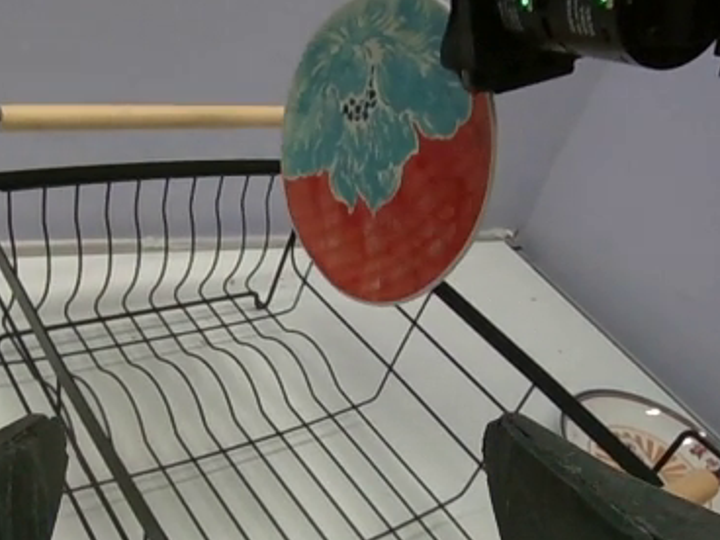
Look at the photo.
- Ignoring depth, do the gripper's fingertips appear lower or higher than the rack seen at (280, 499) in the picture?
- Higher
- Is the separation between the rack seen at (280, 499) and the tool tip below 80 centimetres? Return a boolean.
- True
